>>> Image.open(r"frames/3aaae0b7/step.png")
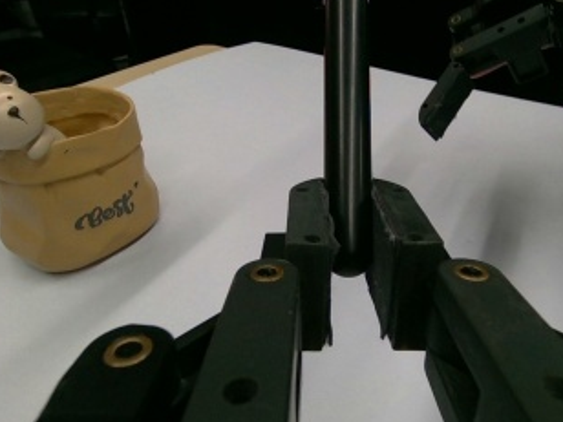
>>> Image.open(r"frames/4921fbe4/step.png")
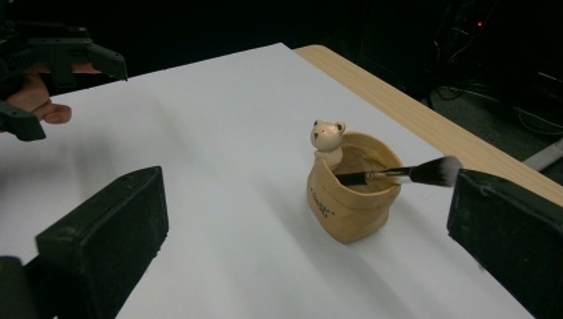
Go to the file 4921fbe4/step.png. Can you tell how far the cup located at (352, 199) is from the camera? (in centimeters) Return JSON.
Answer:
{"value_cm": 23.0}
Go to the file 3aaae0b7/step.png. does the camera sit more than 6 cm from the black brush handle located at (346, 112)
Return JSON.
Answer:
{"value": true}
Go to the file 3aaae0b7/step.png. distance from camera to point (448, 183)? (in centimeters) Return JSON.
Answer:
{"value_cm": 30.4}
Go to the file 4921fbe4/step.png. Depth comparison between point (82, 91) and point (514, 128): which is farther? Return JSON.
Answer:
{"value": "point (514, 128)"}
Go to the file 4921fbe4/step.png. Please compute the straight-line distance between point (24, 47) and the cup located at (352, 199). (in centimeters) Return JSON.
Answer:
{"value_cm": 31.4}
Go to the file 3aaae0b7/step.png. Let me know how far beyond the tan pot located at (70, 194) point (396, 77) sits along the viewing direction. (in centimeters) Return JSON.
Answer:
{"value_cm": 28.4}
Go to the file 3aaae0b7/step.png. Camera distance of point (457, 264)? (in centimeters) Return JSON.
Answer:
{"value_cm": 7.3}
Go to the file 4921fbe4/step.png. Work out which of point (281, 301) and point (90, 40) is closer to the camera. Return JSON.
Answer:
{"value": "point (281, 301)"}
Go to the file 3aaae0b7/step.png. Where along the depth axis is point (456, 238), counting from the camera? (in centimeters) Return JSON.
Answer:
{"value_cm": 25.4}
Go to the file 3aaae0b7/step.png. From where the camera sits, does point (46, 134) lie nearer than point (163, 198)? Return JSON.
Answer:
{"value": true}
